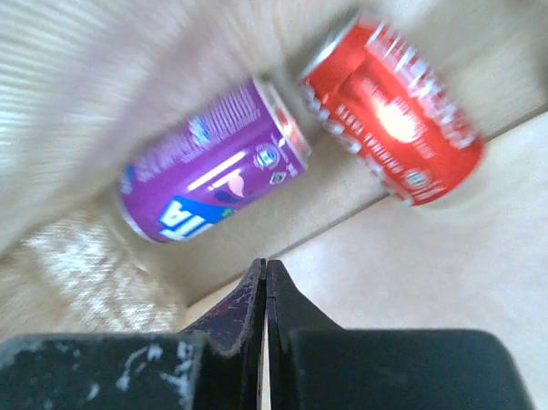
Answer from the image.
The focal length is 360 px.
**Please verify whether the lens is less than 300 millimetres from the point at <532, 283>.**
yes

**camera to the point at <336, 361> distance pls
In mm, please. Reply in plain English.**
Around 32 millimetres.

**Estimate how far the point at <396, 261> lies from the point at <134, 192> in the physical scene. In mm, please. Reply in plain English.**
Roughly 162 millimetres.

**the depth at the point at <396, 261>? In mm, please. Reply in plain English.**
That's 218 millimetres.

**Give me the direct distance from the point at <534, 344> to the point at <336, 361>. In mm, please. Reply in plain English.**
Close to 150 millimetres.

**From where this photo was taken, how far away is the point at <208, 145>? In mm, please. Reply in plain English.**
Estimated at 197 millimetres.

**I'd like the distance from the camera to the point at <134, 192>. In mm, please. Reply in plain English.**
206 millimetres or so.

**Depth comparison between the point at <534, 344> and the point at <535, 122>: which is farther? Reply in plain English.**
That's the point at <535, 122>.

